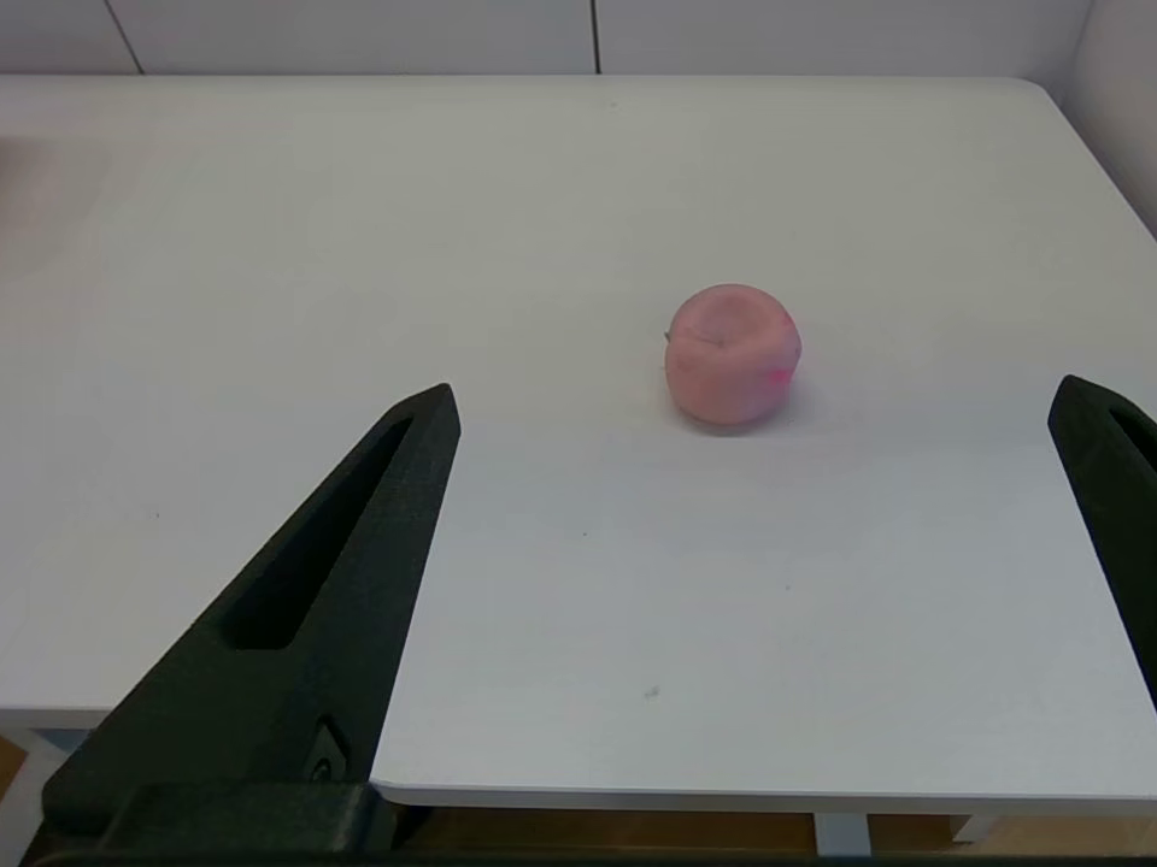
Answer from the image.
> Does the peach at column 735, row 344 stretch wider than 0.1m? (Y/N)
N
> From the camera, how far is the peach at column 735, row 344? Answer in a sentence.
I'd estimate 0.318m.
